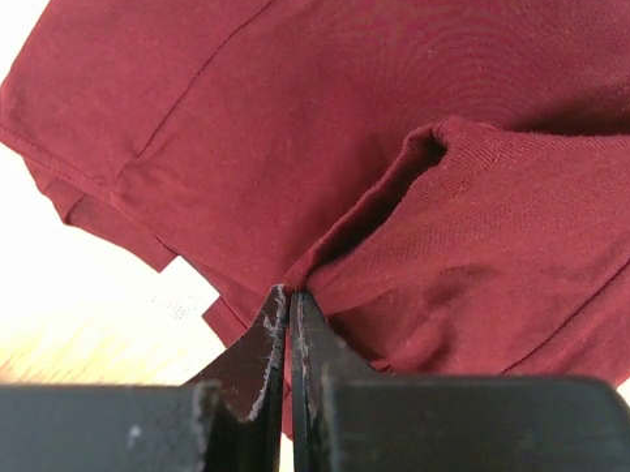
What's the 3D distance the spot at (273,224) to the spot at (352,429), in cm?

approx 21.4cm

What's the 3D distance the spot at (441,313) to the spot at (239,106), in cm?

approx 12.3cm

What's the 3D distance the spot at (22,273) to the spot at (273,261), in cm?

approx 18.7cm

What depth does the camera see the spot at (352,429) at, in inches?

About 1.3in.

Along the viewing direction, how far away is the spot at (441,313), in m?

It's 0.206m away.

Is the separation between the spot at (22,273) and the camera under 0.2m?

No.

